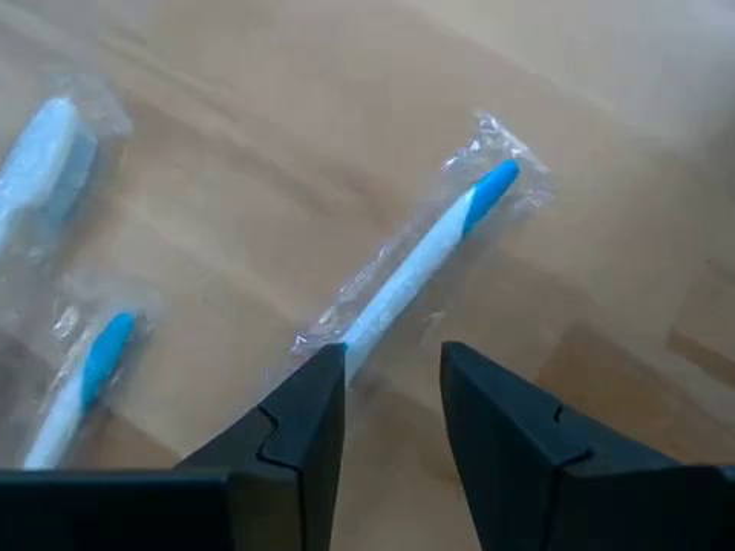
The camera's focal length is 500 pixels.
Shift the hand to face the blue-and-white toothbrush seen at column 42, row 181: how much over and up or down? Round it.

Just 9 centimetres left and 3 centimetres up.

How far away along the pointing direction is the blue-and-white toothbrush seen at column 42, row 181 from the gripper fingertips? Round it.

3 centimetres forward.

